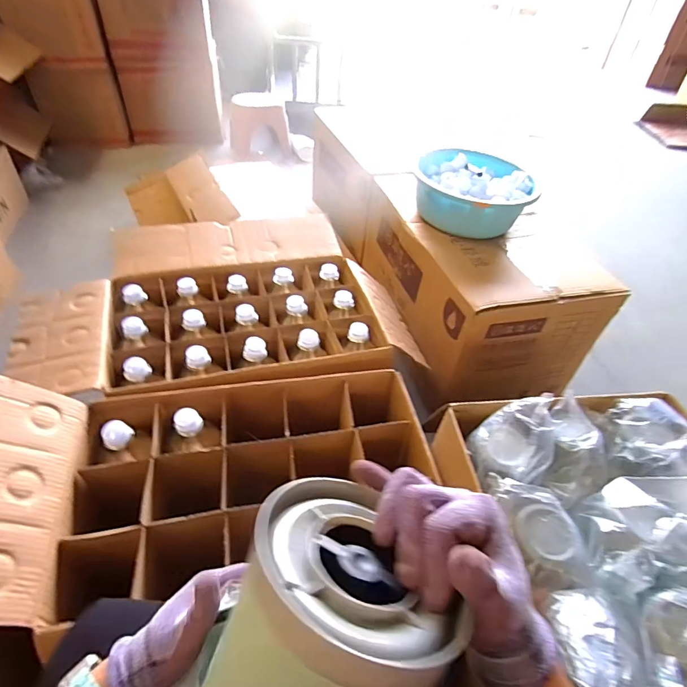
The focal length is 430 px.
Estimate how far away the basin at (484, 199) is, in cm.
130.6
